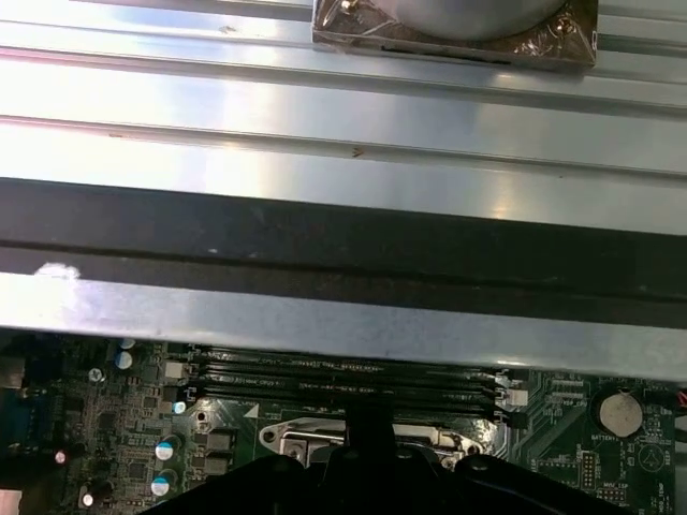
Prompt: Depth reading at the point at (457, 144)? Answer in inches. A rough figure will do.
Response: Approximately 9 inches

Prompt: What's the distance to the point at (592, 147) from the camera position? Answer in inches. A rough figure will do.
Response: Approximately 9 inches

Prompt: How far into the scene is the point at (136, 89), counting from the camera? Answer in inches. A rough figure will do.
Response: Approximately 9 inches

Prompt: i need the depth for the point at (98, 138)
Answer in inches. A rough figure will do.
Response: Approximately 9 inches

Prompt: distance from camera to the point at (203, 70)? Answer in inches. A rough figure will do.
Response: Approximately 9 inches

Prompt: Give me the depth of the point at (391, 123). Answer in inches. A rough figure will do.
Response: Approximately 9 inches

